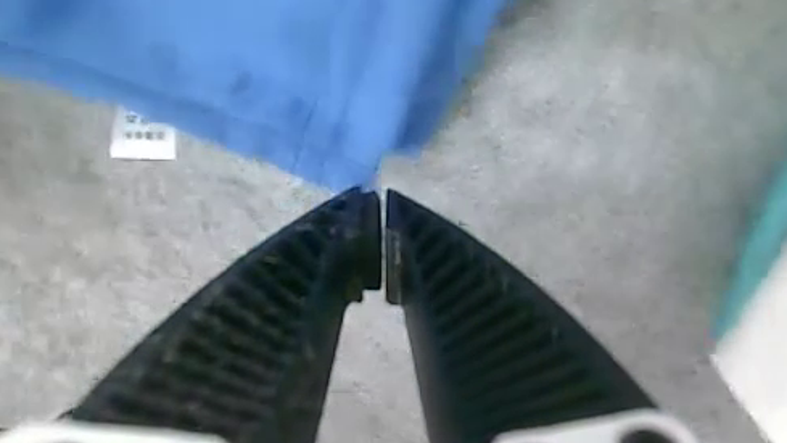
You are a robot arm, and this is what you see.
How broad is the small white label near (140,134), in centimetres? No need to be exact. 2
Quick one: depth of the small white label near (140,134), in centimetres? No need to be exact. 20
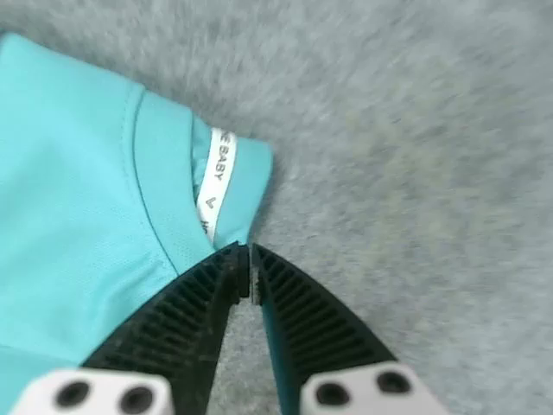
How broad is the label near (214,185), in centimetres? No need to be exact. 1
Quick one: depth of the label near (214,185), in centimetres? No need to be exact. 16
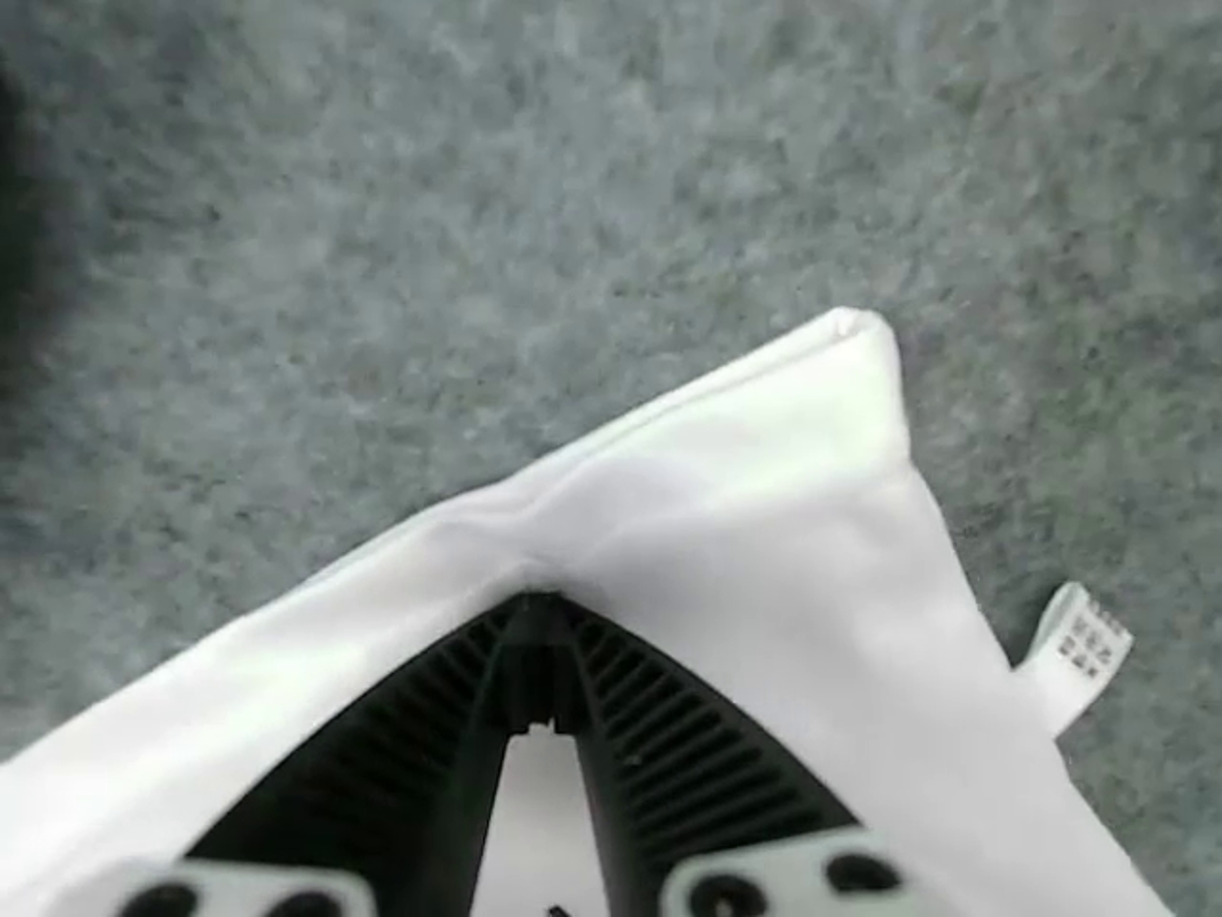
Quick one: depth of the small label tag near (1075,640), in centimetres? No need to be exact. 12
